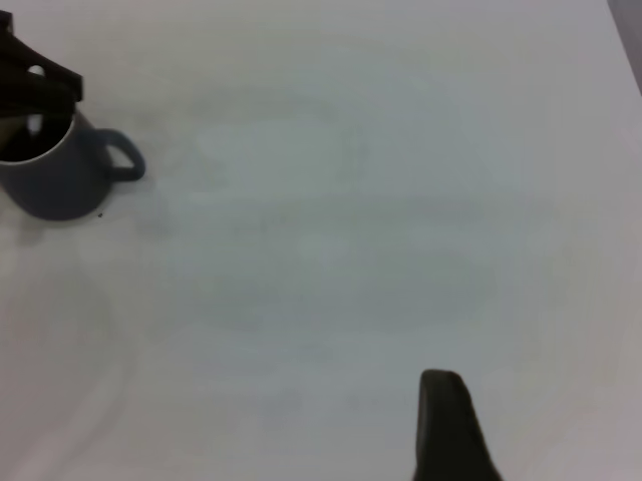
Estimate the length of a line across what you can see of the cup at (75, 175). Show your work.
Real size ~ 8.1 cm
Edge pixels: (41, 126), (96, 206)
Apparent size = sqrt((96 - 41)**2 + (206 - 126)**2) = 97 px
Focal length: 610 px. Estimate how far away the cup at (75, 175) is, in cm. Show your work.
Distance from the camera = focal length * real size / apparent size = 610 * 8.1 / 97 = 50.9 cm
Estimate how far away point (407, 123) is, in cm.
57.9
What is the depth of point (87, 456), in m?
0.45
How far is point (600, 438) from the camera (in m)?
0.44
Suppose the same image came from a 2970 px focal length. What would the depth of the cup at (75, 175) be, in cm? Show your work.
Distance from the camera = focal length * real size / apparent size = 2970 * 8.1 / 97 = 248.0 cm
